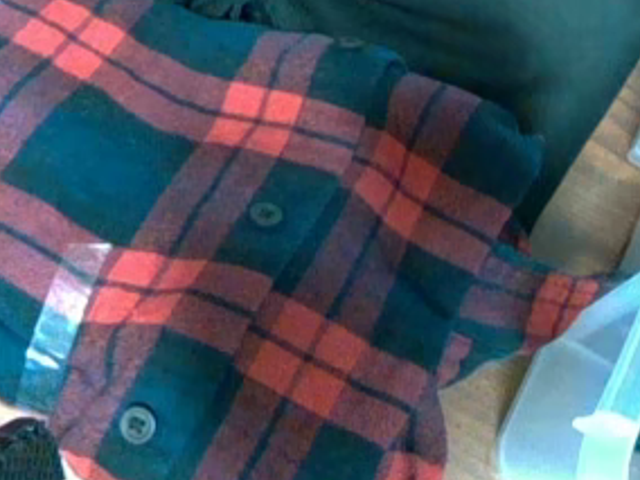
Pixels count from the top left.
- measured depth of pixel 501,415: 0.318 m
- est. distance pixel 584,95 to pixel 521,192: 0.090 m
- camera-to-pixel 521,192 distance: 0.249 m
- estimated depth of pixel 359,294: 0.243 m
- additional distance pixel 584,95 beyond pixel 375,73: 0.047 m
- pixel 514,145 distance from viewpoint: 0.253 m
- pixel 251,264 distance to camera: 0.244 m
